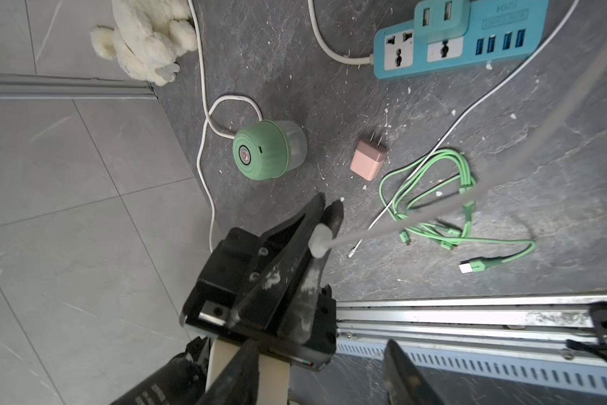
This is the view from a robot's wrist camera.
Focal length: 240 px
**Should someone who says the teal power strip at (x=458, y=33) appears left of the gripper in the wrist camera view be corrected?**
yes

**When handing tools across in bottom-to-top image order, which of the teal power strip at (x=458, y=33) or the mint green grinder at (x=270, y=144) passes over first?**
the mint green grinder

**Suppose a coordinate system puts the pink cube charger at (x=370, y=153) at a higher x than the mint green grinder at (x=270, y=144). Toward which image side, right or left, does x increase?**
right

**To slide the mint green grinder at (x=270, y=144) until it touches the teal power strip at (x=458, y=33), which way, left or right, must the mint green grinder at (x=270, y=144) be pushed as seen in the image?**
right

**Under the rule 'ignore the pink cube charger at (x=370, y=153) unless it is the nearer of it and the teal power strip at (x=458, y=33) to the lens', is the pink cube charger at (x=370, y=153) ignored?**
yes

